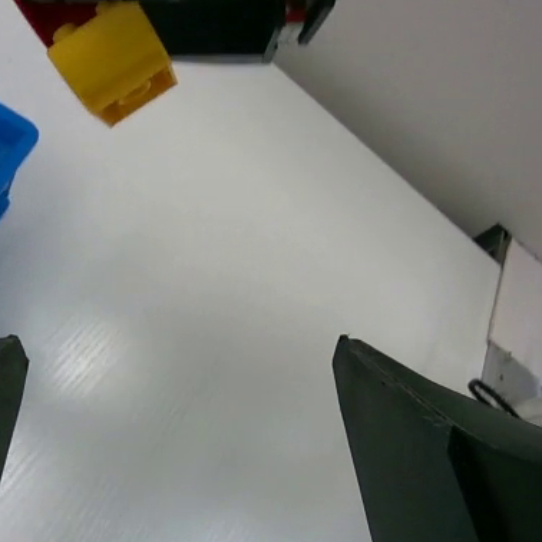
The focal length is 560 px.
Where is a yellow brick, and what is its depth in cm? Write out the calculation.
Location: (112, 60)
Edge pixels: (72, 89), (156, 34)
Apparent span = √((156 - 72)² + (89 - 34)²) = 100 px
Physical span ≈ 3.1 cm
Distance from the camera = focal length × physical span / apparent span = 560 × 3.1 / 100 = 17.4 cm
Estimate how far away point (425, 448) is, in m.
0.091
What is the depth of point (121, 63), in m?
0.175
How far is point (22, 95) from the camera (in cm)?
48.5
